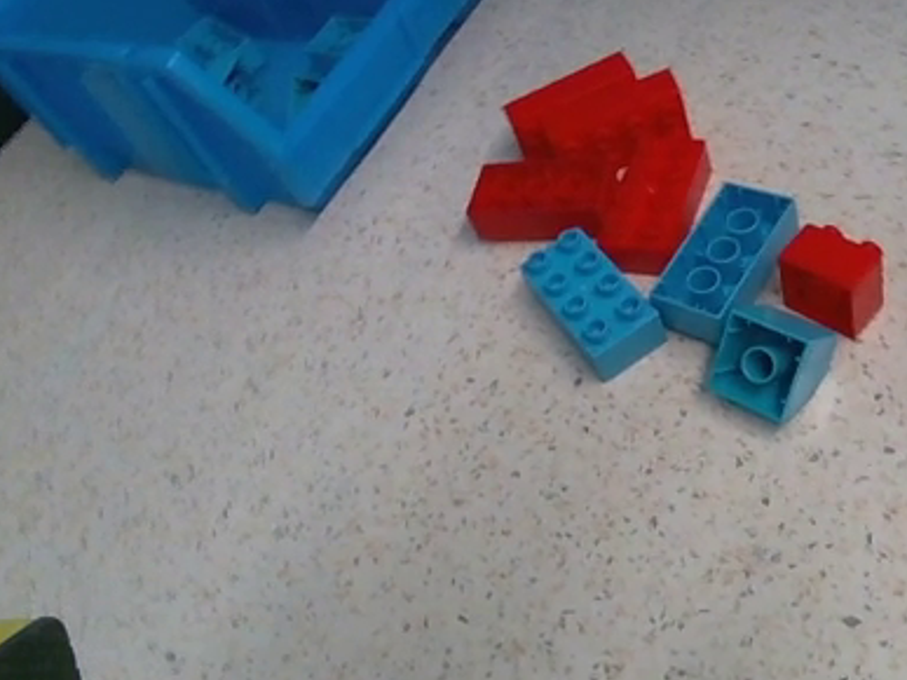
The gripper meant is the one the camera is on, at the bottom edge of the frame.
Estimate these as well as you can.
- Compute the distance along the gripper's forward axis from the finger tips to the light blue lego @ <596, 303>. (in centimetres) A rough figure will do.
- Roughly 27 cm.
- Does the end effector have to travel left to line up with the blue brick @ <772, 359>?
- No.
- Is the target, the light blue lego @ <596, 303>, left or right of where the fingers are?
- Right.
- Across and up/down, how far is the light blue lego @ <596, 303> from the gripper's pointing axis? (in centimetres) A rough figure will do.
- 3 cm to the right; 8 cm down.
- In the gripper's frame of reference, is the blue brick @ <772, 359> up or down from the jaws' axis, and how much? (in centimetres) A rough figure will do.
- 9 cm down.
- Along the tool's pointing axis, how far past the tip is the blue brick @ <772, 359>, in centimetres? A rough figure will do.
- Roughly 23 cm.
